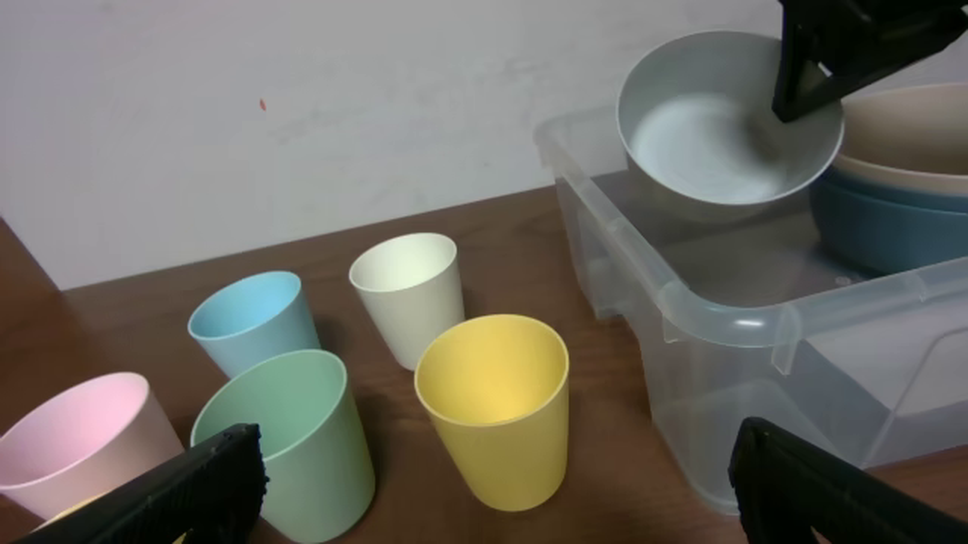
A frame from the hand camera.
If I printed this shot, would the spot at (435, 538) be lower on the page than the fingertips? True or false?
True
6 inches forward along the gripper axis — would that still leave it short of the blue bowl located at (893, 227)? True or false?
True
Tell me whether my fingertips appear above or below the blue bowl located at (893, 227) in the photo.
Below
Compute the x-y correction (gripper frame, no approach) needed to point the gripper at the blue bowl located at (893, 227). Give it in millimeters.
254 to the right; 36 down
